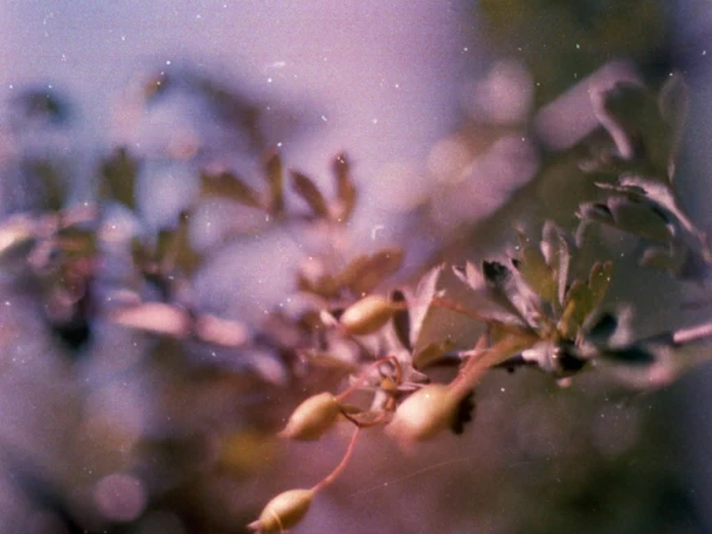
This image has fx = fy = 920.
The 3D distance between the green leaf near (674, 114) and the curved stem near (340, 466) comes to 0.063m.
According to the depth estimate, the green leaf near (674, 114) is 0.121m from the camera.
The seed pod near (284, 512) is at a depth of 0.108m.
